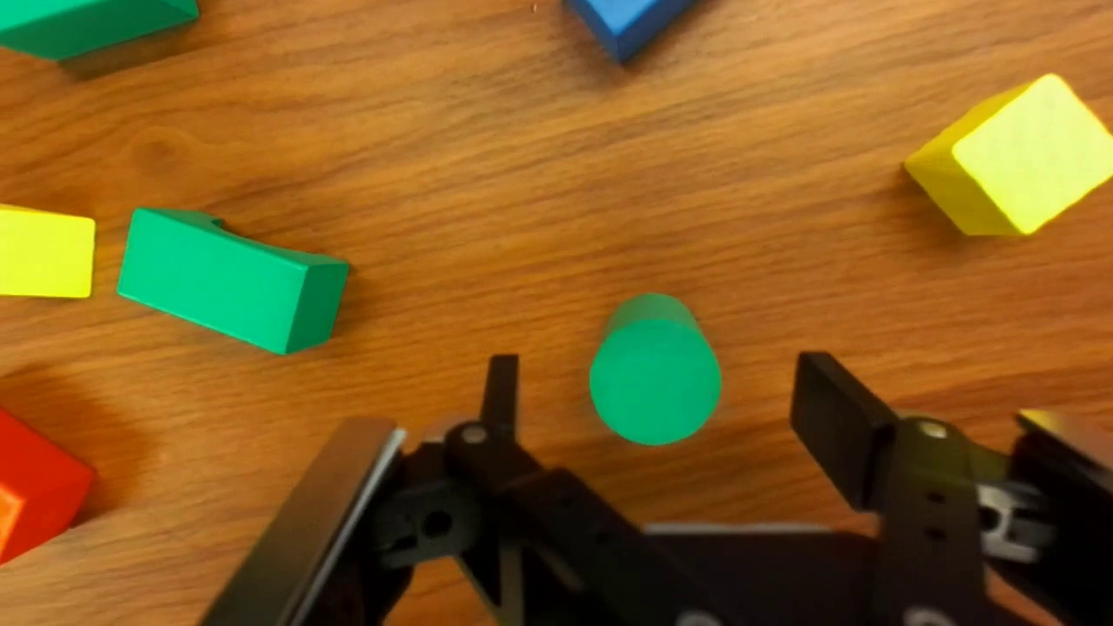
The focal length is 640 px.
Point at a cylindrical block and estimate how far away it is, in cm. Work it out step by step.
Pixel: (656, 378)
Edges: (594, 404), (707, 341)
Span in the image = sqrt((707 - 594)^2 + (404 - 341)^2) = 129 px
Physical span: about 3.1 cm
Distance = focal length * physical span / span in the image = 640 * 3.1 / 129 = 15.4 cm
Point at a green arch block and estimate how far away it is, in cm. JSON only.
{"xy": [230, 278], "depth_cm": 19.3}
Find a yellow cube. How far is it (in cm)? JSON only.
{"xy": [1035, 156], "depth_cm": 15.8}
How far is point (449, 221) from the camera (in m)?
0.213
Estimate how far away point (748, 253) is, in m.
0.201
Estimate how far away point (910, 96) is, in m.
0.189
